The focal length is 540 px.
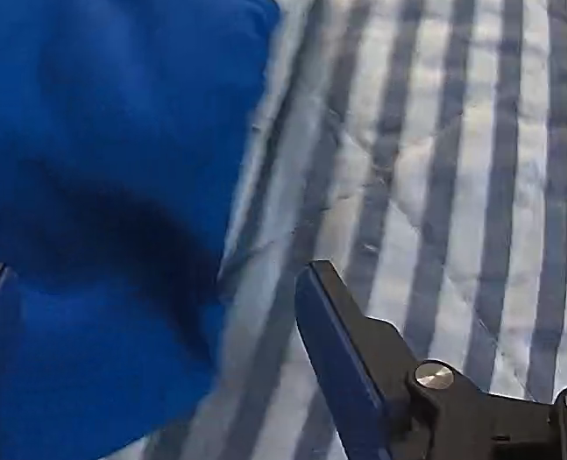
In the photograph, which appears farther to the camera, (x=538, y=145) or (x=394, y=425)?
(x=538, y=145)

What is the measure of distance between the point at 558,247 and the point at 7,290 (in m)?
0.185

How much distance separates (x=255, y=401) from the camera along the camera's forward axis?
0.183 meters

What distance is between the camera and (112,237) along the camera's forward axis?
0.173 metres

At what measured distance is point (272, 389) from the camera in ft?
0.604

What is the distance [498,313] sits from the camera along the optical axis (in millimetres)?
185

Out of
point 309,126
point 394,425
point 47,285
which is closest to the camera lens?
point 394,425

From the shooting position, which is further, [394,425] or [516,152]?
[516,152]

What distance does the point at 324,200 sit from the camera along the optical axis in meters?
0.208

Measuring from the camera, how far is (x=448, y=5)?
0.781 ft

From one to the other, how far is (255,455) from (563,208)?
0.475ft

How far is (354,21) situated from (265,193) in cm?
9.5

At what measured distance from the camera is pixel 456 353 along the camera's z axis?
0.181 meters

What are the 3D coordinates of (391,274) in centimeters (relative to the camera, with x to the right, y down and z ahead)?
(3.9, 1.7, 19.4)

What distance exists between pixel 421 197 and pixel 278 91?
0.241 ft

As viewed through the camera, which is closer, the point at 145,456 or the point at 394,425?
the point at 394,425

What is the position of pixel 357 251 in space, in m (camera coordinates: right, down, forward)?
(0.027, 0.008, 0.198)

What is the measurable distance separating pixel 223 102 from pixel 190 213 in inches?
1.56

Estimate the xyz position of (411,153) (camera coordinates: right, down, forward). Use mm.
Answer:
(52, -28, 211)

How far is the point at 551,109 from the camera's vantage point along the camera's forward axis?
213 mm

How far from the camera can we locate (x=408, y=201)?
0.204 m

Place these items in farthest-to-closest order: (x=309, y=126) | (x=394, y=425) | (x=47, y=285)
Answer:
(x=309, y=126) > (x=47, y=285) > (x=394, y=425)

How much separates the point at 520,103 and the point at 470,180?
4.6cm
